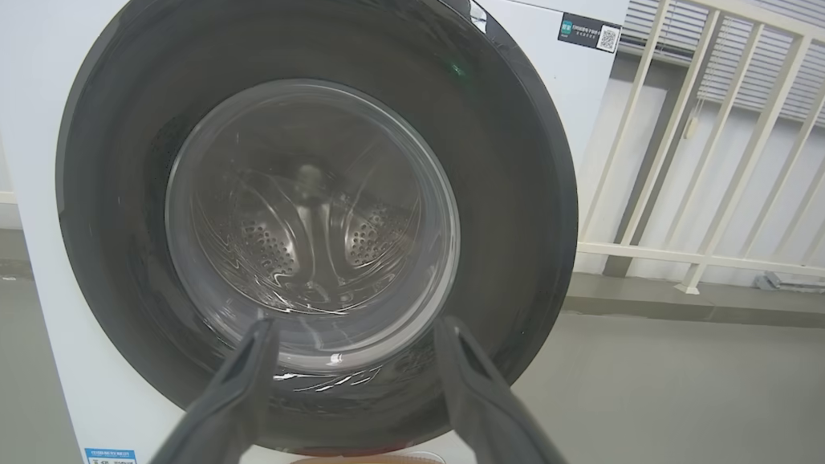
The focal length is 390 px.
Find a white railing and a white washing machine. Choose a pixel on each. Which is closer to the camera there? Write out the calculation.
White railing: at (661, 246), depth ~ 154.6 cm
White washing machine: at (294, 146), depth ~ 41.6 cm
Depths: 41.6 < 154.6
Closer to the camera: white washing machine
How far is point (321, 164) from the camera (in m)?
0.43
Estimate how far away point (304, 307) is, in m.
0.50
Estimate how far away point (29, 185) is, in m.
0.38
